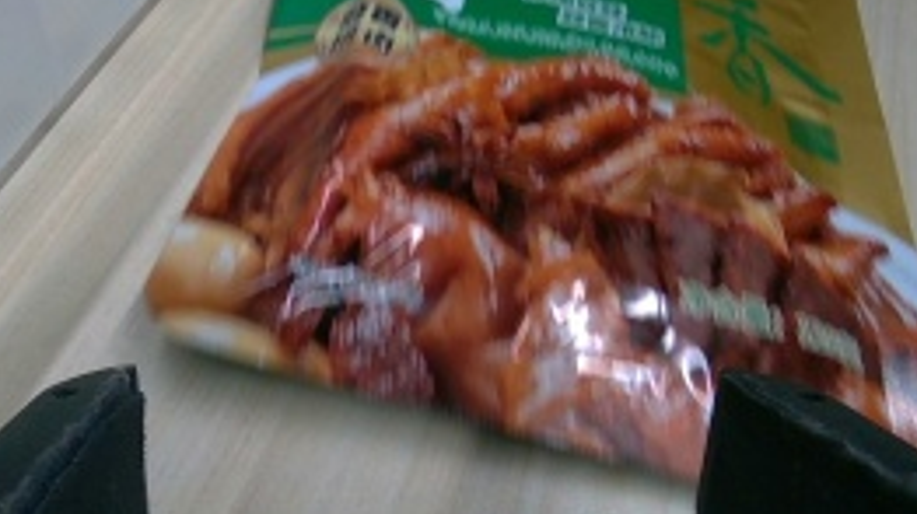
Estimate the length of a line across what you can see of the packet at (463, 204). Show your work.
Real size ≈ 16.2 cm
Edges: (192, 198), (906, 214)
Size in pixels = √((906 - 192)² + (214 - 198)²) = 714 px
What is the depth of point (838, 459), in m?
0.074
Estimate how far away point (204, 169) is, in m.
0.166
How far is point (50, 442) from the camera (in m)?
0.075
